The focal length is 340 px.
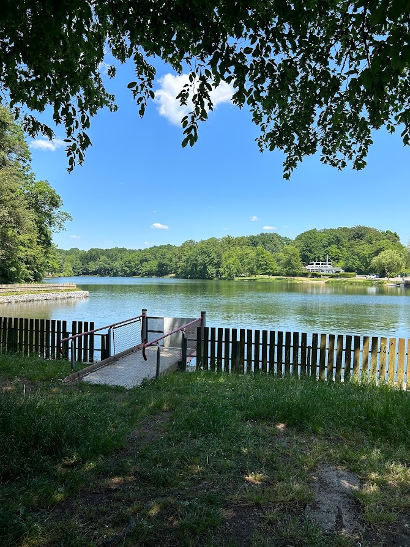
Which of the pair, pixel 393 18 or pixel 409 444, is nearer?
pixel 393 18

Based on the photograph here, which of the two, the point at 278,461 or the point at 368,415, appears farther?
the point at 368,415

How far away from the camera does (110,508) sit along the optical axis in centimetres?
266

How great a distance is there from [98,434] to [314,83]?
550 centimetres

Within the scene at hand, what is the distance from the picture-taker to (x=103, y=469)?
10.5 feet

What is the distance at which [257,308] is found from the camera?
34.3 m

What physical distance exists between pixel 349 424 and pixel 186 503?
2.38m

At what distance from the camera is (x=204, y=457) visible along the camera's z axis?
3.36m

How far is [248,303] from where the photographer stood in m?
40.0

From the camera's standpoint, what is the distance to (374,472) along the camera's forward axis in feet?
10.3

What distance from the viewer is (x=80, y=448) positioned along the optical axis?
3.47 m

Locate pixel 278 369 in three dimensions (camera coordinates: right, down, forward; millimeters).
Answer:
(1710, 2235, 7910)

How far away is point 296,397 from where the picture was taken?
15.6 feet

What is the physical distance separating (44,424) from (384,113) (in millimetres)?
6549

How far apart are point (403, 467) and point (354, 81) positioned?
374 centimetres

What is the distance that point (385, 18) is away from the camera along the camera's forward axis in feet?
8.05

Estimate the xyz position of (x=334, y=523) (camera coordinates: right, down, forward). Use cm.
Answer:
(96, 185, 252)

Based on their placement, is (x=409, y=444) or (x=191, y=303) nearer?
(x=409, y=444)

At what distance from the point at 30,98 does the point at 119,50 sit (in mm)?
1599

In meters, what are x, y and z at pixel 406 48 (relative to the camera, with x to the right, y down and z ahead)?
(1.37, -1.54, 2.33)

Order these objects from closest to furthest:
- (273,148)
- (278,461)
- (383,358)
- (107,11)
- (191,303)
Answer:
(278,461), (107,11), (273,148), (383,358), (191,303)

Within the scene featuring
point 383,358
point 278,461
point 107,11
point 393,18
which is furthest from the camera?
point 383,358

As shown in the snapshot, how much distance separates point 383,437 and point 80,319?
87.9 feet
